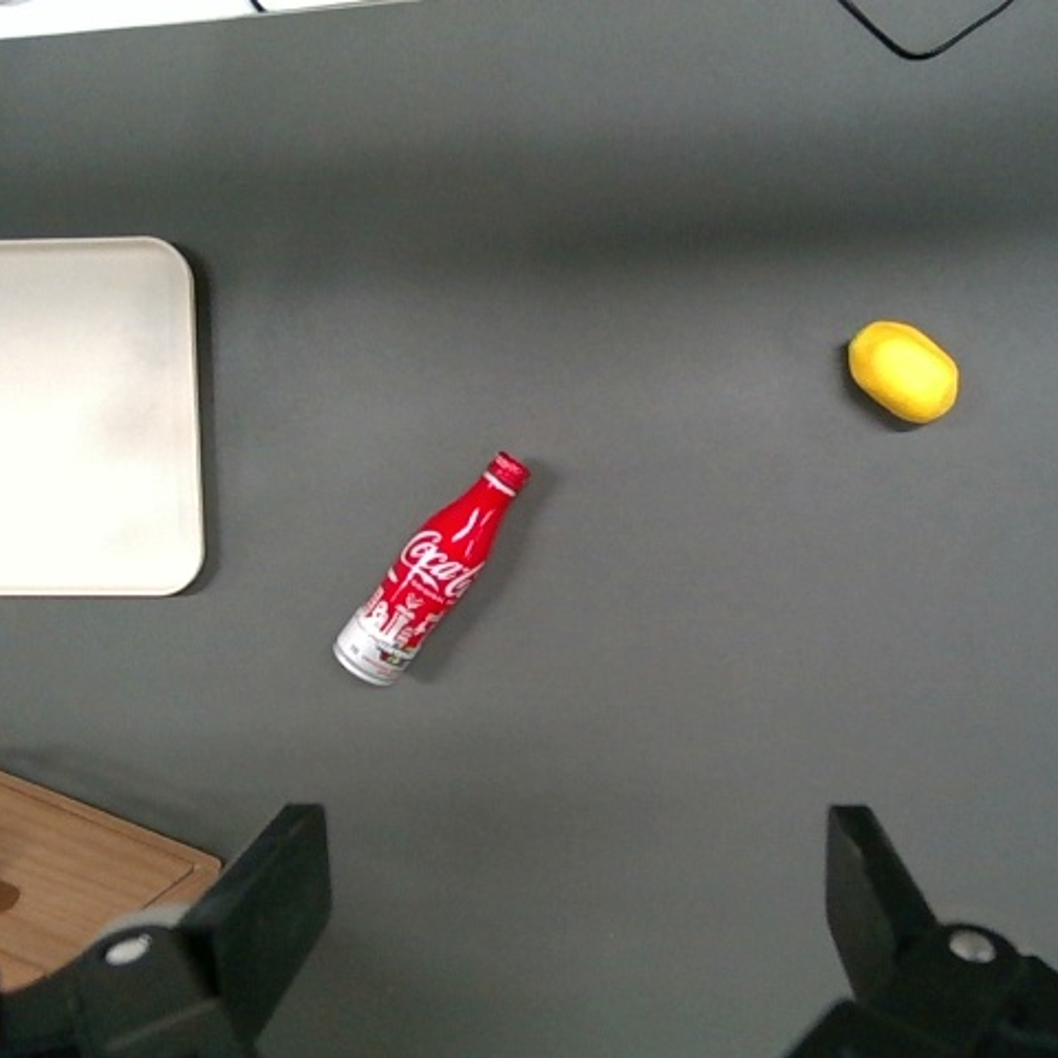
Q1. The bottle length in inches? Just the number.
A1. 7.6

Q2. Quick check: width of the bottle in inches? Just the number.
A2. 2.1

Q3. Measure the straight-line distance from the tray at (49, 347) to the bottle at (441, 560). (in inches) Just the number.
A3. 13.8

